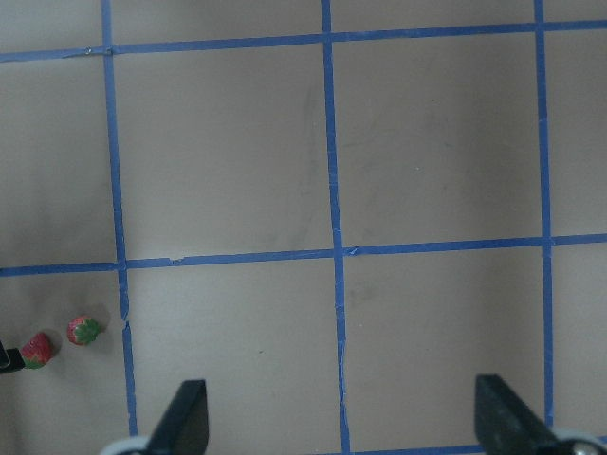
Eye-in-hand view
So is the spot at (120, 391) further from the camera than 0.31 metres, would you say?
yes
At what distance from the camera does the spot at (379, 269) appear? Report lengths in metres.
0.494 metres or so.
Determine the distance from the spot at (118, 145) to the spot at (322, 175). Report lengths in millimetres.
About 228 millimetres, straight-line.
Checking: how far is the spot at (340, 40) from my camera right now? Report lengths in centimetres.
Somewhere near 47.9 centimetres.
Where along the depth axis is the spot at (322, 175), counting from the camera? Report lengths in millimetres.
The camera is 487 millimetres from the spot at (322, 175).
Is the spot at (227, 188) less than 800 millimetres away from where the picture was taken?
yes
